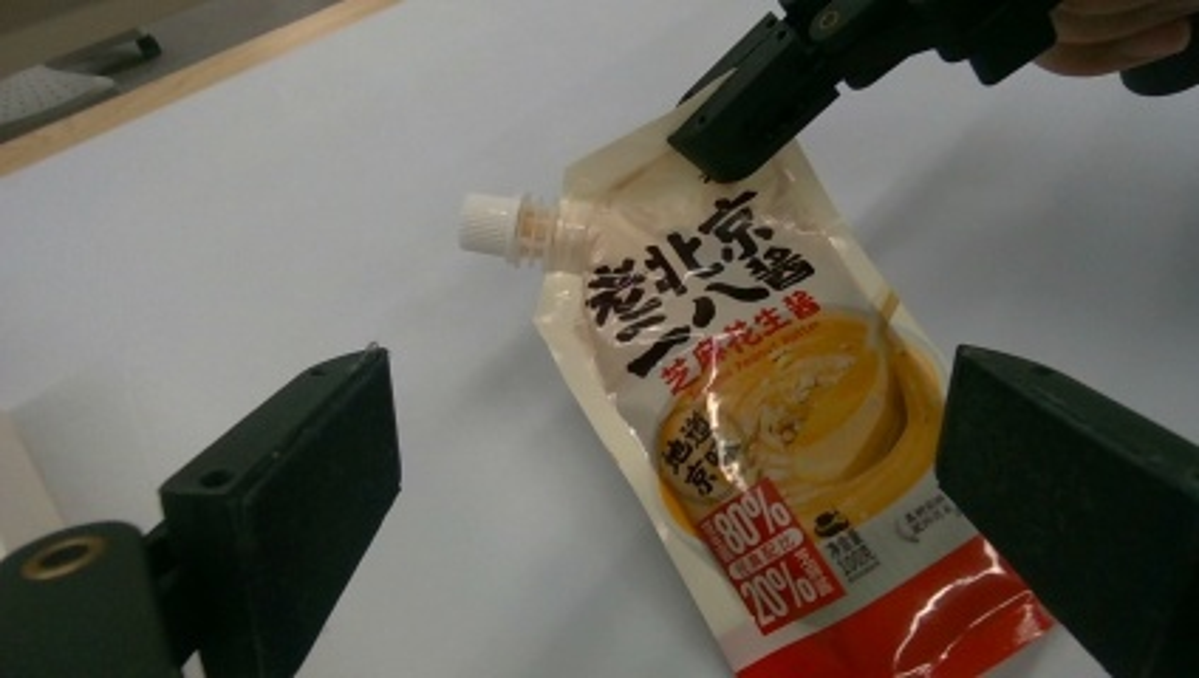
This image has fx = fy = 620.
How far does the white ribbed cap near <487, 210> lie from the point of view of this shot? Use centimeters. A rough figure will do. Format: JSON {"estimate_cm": 18}
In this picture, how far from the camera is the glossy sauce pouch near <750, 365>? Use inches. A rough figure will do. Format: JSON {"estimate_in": 6}
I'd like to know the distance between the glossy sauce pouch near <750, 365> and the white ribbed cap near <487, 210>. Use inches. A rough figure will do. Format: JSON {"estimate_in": 3}
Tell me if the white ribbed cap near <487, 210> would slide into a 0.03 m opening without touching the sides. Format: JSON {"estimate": true}
